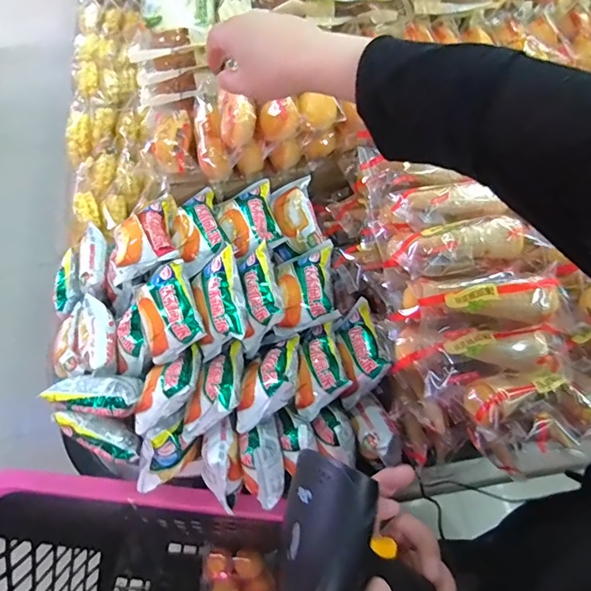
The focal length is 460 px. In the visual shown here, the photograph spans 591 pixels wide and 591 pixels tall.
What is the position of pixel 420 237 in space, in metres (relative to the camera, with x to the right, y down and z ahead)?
(0.116, -0.054, 0.426)

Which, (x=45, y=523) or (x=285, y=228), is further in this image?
(x=45, y=523)

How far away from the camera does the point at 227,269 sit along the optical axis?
463 millimetres

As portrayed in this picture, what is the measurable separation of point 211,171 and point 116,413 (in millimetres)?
274

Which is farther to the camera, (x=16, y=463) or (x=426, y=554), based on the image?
(x=16, y=463)

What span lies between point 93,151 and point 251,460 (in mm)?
548

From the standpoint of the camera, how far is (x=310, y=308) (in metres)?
0.47

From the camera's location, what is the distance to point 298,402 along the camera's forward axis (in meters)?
0.47

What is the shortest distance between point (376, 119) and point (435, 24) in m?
0.32

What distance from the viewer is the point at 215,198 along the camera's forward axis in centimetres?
54.3

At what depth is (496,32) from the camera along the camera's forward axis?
52.7 centimetres

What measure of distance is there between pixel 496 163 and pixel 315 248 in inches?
10.43

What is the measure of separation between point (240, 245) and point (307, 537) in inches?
12.71

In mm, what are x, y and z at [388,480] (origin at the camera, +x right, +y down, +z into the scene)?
(60, 119, 296)

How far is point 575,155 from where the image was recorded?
233mm

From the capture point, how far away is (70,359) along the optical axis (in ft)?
1.69

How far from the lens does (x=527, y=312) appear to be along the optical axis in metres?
0.39

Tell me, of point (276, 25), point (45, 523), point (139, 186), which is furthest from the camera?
point (45, 523)

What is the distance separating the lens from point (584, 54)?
0.51 metres

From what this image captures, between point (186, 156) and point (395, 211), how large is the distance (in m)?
0.25

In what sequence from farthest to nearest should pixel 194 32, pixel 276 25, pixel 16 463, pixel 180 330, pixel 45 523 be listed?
pixel 16 463 → pixel 45 523 → pixel 194 32 → pixel 180 330 → pixel 276 25

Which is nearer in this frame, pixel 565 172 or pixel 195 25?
pixel 565 172

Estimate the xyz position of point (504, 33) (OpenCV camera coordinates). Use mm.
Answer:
(239, -299, 525)
